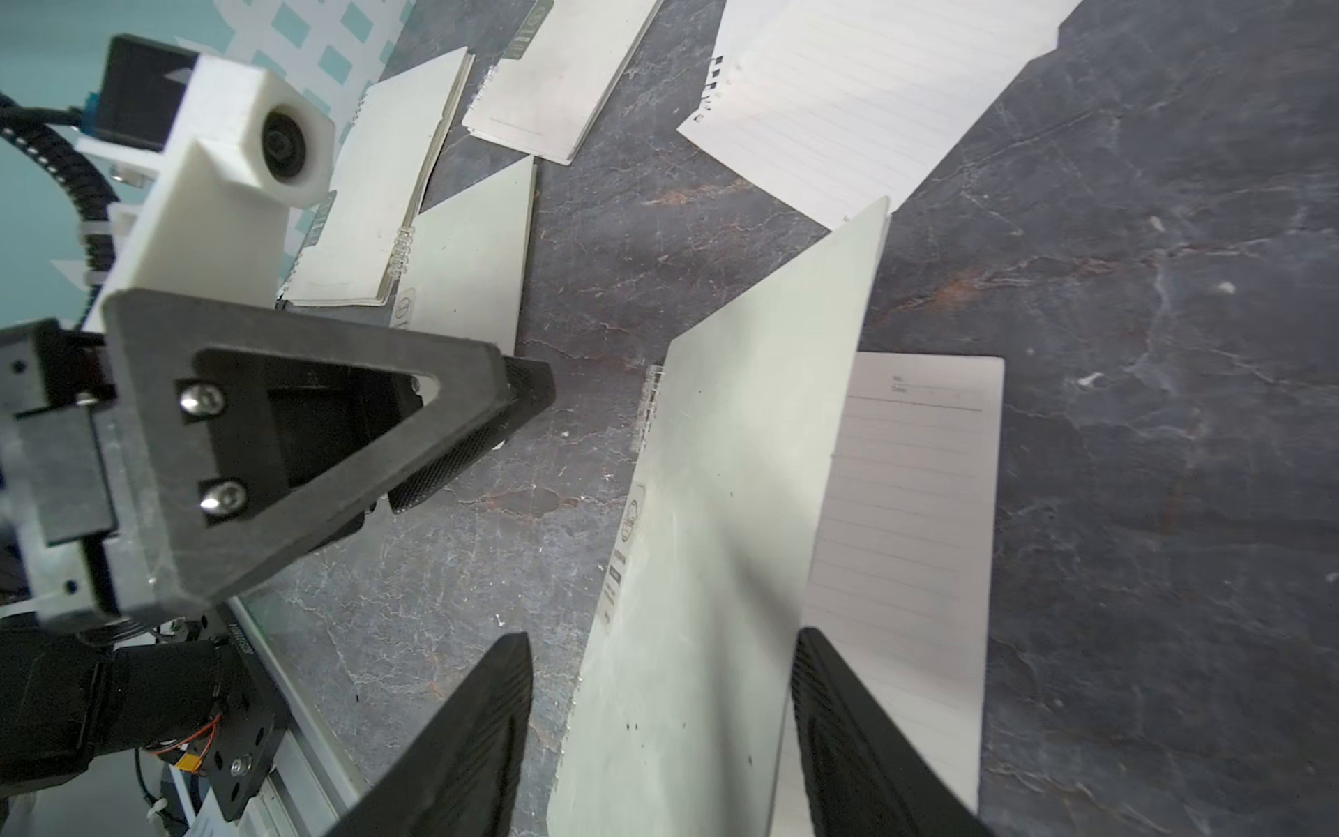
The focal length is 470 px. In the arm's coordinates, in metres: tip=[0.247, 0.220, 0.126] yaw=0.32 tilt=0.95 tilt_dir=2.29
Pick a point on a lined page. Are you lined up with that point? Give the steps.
Lined page: pixel (899, 573)
Going straight down, the gripper lands at: (799, 645)
Gap right in the picture ~ 0.041 m
Gap up in the picture ~ 0.025 m
Picture right, in the arm's axes = (cos(yaw), sin(yaw)) = (cos(0.32), sin(0.32)) = (0.949, 0.315)
Picture up, in the arm's axes = (-sin(yaw), cos(yaw)) = (-0.315, 0.949)
Move = gap right * picture right + gap up * picture up = 0.041 * (0.949, 0.315) + 0.025 * (-0.315, 0.949) = (0.031, 0.037) m
Goal = tip + move = (0.247, 0.220) + (0.031, 0.037) = (0.278, 0.257) m
Length of the move = sqrt(0.031**2 + 0.037**2) = 0.048 m
Lined up (within 0.02 m)? 0.048 >= 0.02, so no
